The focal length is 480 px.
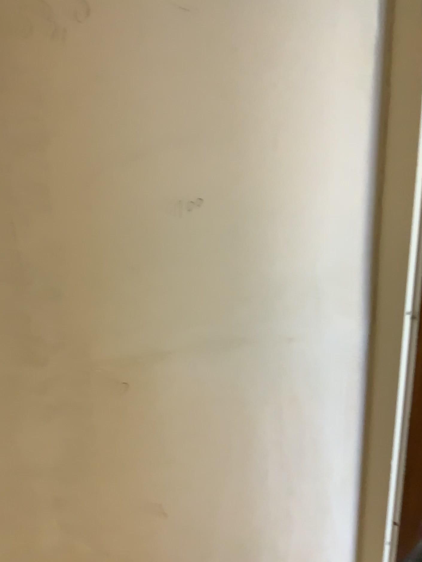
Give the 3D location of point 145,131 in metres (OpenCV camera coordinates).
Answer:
(-0.08, -0.18, 0.57)

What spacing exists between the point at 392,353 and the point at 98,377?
441mm

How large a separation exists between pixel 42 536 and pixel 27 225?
1.48ft

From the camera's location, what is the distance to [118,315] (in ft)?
2.05

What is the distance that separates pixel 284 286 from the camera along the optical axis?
68 cm

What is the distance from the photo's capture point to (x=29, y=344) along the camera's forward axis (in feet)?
1.98

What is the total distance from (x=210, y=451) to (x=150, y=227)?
36 centimetres

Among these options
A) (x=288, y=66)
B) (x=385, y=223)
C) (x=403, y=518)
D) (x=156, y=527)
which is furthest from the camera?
(x=403, y=518)

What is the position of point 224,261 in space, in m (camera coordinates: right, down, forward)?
(0.02, -0.03, 0.65)

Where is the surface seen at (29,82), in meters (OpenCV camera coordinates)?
(-0.20, -0.22, 0.52)

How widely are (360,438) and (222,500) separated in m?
0.25

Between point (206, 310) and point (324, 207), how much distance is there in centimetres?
22

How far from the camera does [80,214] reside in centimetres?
57

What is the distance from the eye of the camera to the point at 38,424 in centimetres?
64

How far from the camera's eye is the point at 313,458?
2.57 ft

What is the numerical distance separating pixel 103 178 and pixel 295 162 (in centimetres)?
25

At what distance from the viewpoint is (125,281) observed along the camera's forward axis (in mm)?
615

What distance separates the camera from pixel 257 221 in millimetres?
644

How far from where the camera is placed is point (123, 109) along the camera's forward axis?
0.56m

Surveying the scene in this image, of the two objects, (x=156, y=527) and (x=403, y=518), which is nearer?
(x=156, y=527)

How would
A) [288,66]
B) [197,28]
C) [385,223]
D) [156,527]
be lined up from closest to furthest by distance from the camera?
[197,28], [288,66], [385,223], [156,527]

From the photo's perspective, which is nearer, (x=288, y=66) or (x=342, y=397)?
(x=288, y=66)

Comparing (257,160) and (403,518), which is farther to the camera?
(403,518)
